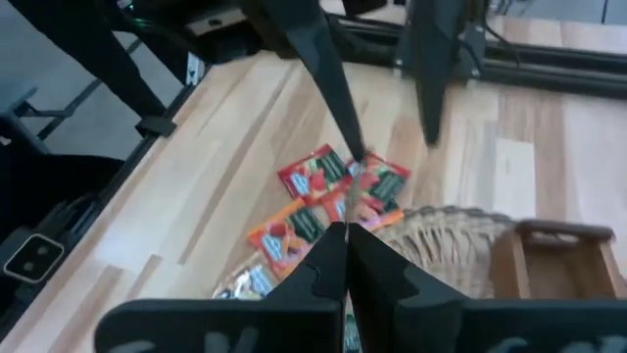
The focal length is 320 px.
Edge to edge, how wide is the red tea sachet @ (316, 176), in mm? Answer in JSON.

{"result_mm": 75}

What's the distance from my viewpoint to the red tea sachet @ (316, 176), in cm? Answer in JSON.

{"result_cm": 39.0}

